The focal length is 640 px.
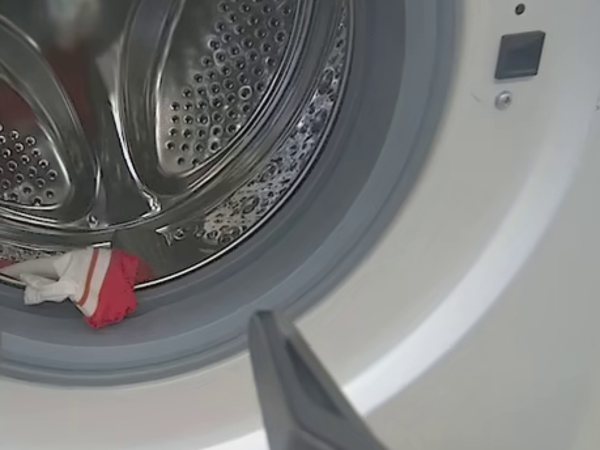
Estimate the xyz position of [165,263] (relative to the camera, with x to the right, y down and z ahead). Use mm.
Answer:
(-79, 24, 381)

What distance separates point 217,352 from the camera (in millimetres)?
343

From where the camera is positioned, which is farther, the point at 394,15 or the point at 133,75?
the point at 133,75

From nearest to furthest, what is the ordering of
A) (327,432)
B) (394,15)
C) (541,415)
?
(327,432)
(394,15)
(541,415)

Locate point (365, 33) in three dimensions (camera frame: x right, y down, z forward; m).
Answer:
(0.029, -0.089, 0.317)

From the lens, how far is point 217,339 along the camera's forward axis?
340 millimetres

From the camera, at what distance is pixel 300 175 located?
36.9 centimetres

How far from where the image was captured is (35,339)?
313mm

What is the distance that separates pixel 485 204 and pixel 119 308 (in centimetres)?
19.6

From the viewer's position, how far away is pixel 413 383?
1.242 feet

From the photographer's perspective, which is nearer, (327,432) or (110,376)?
(327,432)

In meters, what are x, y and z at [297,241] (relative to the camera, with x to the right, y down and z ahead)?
(-0.002, 0.009, 0.353)

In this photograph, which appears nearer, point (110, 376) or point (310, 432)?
point (310, 432)

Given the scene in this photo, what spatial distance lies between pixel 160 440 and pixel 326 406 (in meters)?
0.309

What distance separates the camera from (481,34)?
31.1 cm

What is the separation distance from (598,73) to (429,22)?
0.082 m

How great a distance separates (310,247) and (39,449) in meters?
0.185

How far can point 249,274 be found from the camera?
1.186 ft

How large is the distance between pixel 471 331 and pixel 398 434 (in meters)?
0.075

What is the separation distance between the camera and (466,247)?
14.38 inches

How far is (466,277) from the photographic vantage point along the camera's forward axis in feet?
1.222

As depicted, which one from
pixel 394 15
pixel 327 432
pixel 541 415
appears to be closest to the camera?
pixel 327 432

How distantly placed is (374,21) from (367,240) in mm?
104
